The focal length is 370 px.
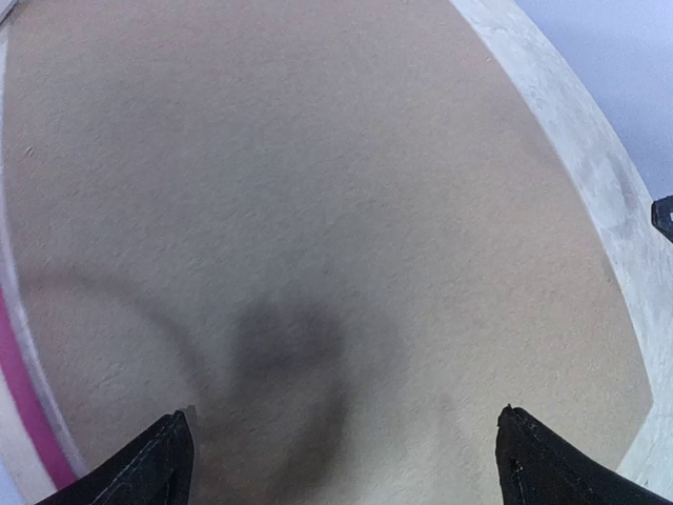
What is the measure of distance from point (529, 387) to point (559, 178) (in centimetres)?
14.3

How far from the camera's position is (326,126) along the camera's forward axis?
159mm

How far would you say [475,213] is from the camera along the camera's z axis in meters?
0.175

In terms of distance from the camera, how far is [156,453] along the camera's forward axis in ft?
0.243

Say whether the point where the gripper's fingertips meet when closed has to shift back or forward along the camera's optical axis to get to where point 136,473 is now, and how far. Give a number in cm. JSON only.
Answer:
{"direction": "back", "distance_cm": 3.0}

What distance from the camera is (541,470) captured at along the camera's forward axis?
2.65 inches

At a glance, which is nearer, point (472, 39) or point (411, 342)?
point (411, 342)

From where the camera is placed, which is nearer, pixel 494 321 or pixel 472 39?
pixel 494 321

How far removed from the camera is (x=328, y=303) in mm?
135

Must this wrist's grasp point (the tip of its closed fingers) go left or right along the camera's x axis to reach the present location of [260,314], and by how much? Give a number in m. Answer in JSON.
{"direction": "left", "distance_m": 0.028}

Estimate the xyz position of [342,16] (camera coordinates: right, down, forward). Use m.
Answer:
(0.003, -0.140, 0.190)

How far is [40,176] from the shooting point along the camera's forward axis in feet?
0.355

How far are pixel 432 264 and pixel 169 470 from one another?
12.6 centimetres

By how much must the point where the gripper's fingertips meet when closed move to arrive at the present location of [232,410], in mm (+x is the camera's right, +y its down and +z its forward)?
(-36, 1, 18)

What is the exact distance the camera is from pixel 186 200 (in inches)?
5.04

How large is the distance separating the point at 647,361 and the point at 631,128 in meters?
0.278

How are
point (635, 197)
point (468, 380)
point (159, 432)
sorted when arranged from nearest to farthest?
point (159, 432) < point (468, 380) < point (635, 197)

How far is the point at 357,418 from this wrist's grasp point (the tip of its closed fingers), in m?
0.033

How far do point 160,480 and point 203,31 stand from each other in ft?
0.613

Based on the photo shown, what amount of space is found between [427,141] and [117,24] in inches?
6.71

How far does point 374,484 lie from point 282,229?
10.2 centimetres

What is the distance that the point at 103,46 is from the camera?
132mm

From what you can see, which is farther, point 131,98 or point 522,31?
point 522,31

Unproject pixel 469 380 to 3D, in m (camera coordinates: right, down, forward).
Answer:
(0.056, 0.054, 0.146)

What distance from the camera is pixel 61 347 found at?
0.096 metres

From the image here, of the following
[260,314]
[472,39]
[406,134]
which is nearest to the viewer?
[260,314]

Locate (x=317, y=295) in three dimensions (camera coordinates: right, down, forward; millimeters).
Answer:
(-7, 15, 134)
